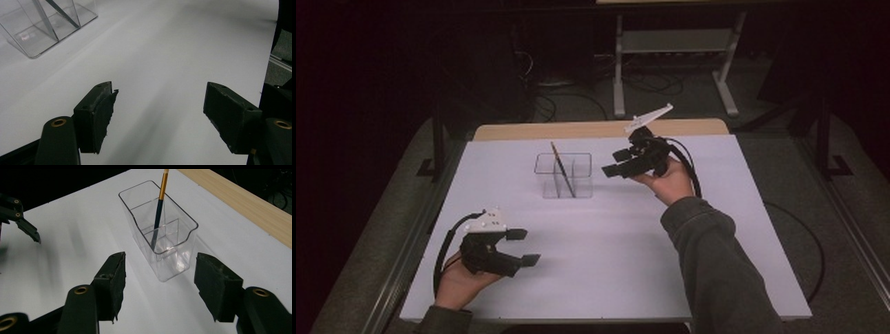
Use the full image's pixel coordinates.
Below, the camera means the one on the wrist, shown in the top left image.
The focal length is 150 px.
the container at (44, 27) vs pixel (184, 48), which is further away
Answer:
Pixel (184, 48)
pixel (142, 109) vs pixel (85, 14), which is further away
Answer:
Pixel (85, 14)
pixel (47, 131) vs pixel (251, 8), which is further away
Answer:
Pixel (251, 8)
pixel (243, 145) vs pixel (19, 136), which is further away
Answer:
Pixel (19, 136)
